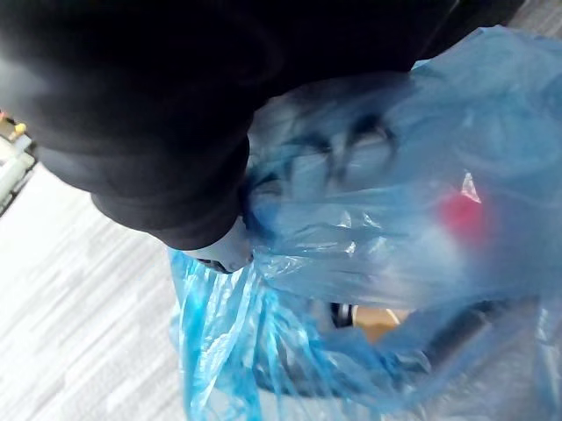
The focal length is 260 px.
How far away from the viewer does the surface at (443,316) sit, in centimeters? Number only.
12.9

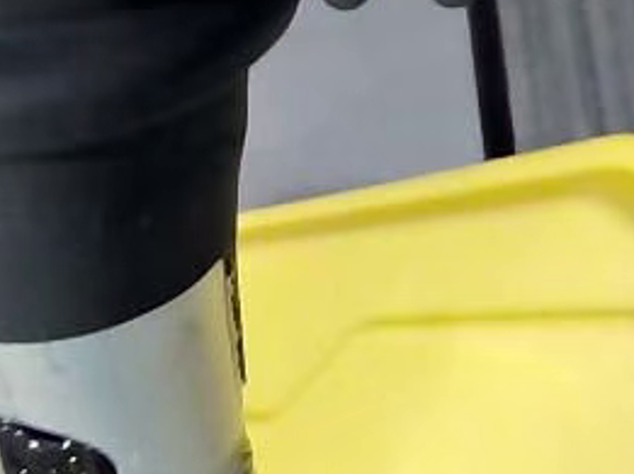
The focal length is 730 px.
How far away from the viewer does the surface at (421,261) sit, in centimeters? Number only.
27.4

